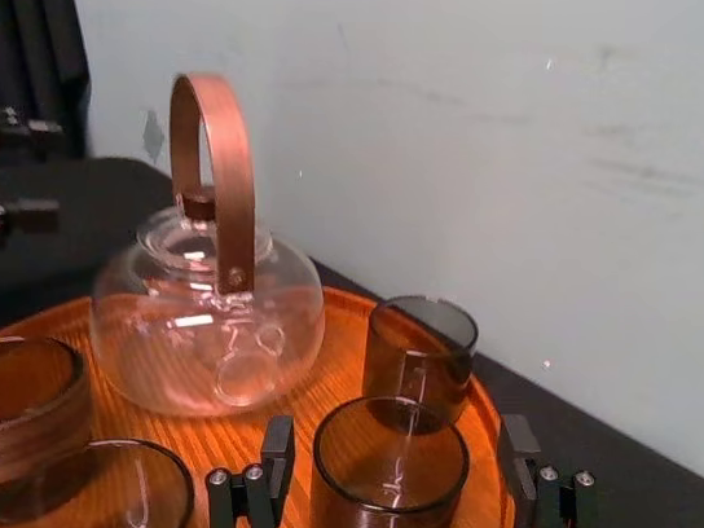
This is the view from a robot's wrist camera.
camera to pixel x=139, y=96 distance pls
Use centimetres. 77.7cm
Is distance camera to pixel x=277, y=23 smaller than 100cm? Yep
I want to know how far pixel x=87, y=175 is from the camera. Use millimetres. 725mm
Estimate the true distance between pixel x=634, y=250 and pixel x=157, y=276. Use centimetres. 28.0cm
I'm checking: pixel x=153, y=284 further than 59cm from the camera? Nope
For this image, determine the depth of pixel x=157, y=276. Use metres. 0.292m
